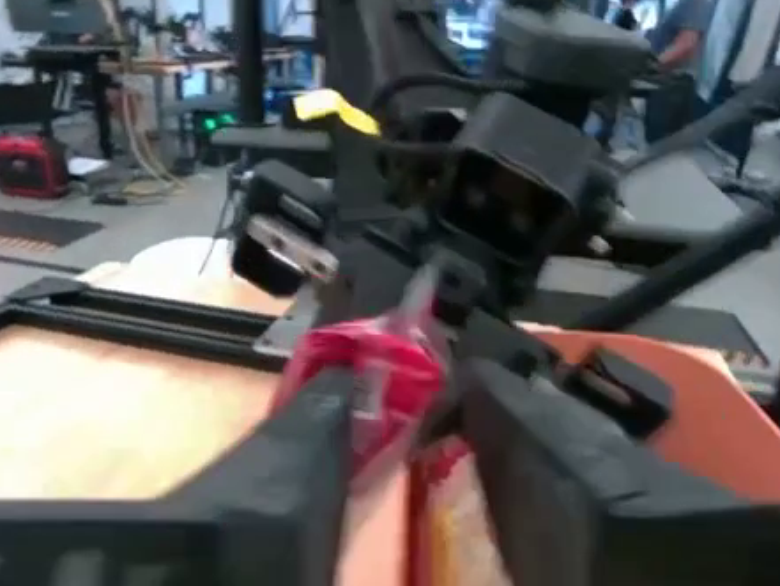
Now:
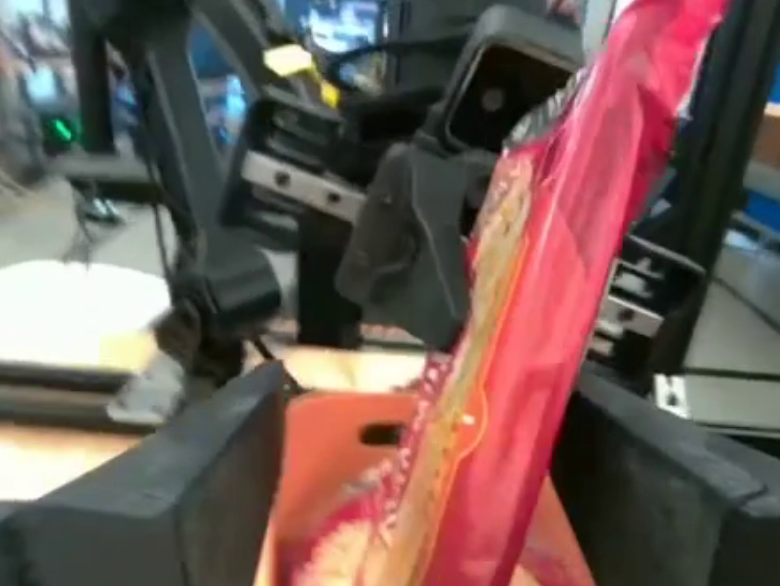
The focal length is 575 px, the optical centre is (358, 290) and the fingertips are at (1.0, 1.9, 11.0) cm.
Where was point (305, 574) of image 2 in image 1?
[440, 487]
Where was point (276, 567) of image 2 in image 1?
[410, 487]
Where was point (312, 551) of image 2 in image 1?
[446, 470]
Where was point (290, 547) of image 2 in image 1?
[429, 466]
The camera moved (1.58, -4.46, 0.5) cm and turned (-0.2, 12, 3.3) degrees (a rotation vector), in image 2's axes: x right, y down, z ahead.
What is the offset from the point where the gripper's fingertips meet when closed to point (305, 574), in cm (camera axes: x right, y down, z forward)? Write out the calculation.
Match in image 1: (440, 487)
Lens distortion: small
Without the rotation = (440, 487) rotated by (0.2, -12, -3.3) degrees = (330, 481)
Shift in y = 481 - 574 = -93 px
Pixels from centre = 481 - 290 = 191 px
Depth = (focal length * move down - pixels from centre * move ahead) / shift = (575 * (-4.46) - 191 * 0.5) / (-93) = (-2564.5 - 95.5) / (-93) = -2660 / (-93) = 28.6 cm
Right of the camera = (x - centre x) * depth / focal length = (305 - 358) * 28.6 / 575 = -2.6 cm
Down from the camera = (y - centre y) * depth / focal length = (574 - 290) * 28.6 / 575 = 14.1 cm
Offset = (right, down, depth) - fingertips = (-2.6, 14.1, 28.6) - (1.0, 1.9, 11.0) = (-3.6, 12.2, 17.6) cm
Would closing now pinch that exact spot? no
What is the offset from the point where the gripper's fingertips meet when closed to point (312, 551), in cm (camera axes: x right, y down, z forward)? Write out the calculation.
Match in image 1: (446, 470)
Lens distortion: small
Without the rotation = (446, 470) rotated by (0.2, -12, -3.3) degrees = (335, 464)
Shift in y = 464 - 551 = -87 px
Pixels from centre = 464 - 290 = 174 px
Depth = (focal length * move down - pixels from centre * move ahead) / shift = (575 * (-4.46) - 174 * 0.5) / (-87) = (-2564.5 - 87) / (-87) = -2651.5 / (-87) = 30.5 cm
Right of the camera = (x - centre x) * depth / focal length = (312 - 358) * 30.5 / 575 = -2.4 cm
Down from the camera = (y - centre y) * depth / focal length = (551 - 290) * 30.5 / 575 = 13.8 cm
Offset = (right, down, depth) - fingertips = (-2.4, 13.8, 30.5) - (1.0, 1.9, 11.0) = (-3.4, 11.9, 19.5) cm
Would closing now pinch that exact spot? no
